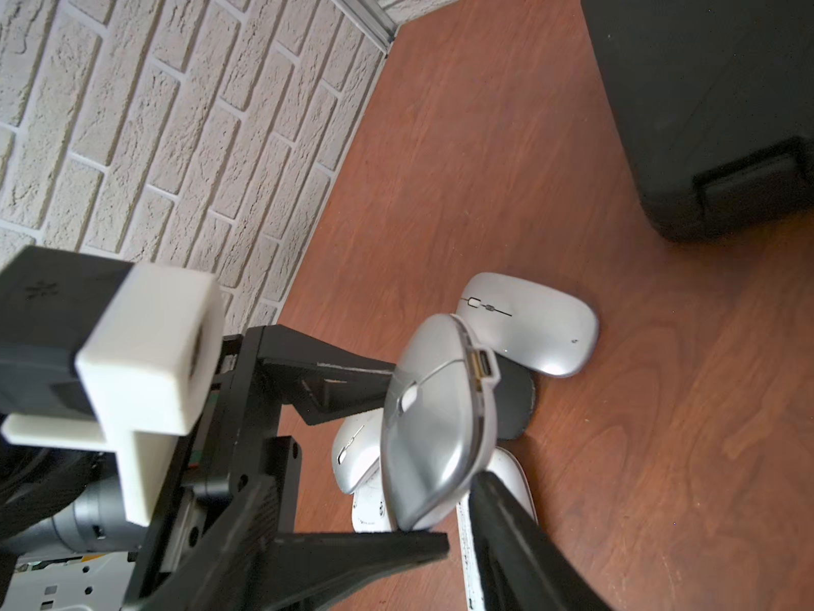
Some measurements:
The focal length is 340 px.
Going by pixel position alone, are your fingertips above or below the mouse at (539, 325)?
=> below
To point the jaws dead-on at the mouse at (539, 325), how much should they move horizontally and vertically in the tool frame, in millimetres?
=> right 119 / down 40
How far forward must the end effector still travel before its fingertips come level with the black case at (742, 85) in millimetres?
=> 124
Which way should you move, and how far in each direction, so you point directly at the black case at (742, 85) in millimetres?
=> right 172 / up 100
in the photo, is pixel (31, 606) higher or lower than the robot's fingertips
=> lower
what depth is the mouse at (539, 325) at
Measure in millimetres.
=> 251
